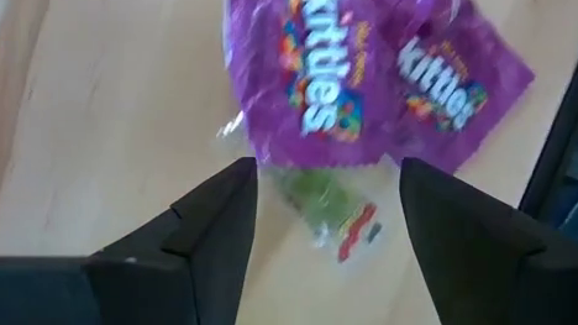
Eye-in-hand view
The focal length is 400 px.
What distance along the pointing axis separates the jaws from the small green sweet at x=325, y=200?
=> 4.4 cm
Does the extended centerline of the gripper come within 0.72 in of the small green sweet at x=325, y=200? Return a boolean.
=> false
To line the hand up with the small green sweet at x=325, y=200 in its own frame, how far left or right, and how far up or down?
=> 0.1 cm to the right, 3.6 cm down
